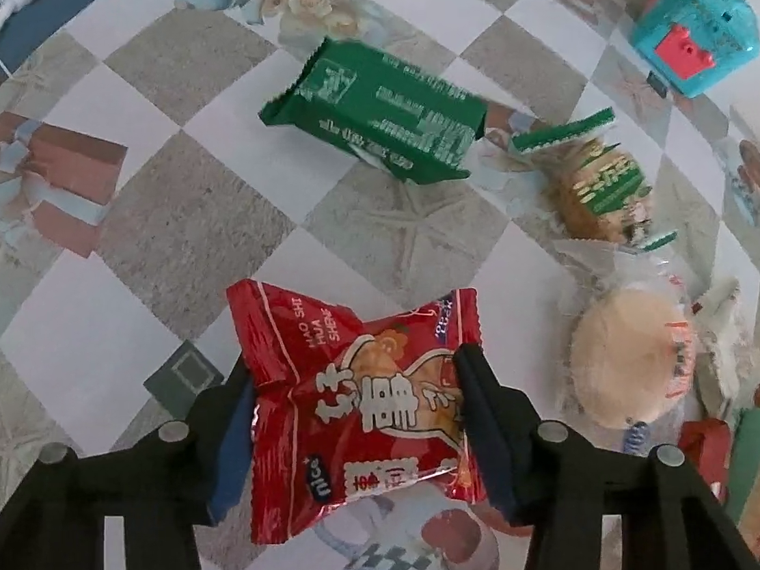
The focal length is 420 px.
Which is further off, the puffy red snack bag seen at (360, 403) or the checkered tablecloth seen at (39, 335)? checkered tablecloth
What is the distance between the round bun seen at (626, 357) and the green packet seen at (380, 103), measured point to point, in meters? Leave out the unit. 0.132
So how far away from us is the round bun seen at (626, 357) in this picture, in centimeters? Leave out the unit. 12.7
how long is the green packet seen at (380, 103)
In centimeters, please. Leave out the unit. 7.0
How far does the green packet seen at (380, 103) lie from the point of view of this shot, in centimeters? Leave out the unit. 15.2
